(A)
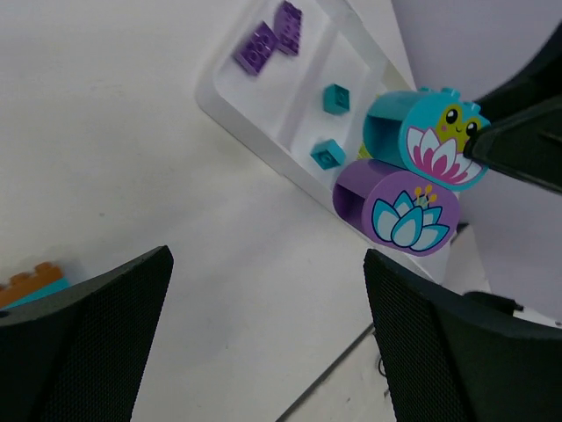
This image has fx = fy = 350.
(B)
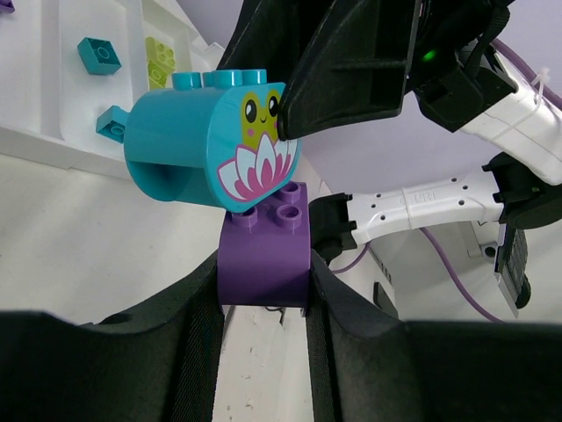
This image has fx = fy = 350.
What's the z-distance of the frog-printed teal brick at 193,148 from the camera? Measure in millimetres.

Estimated at 94 mm.

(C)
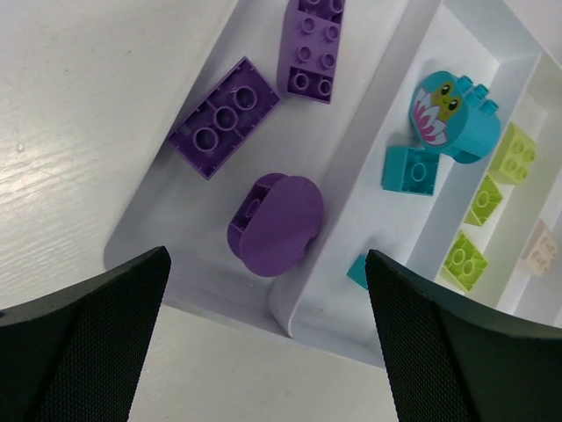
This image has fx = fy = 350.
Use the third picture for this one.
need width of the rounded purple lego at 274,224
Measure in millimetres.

Around 46 mm across.

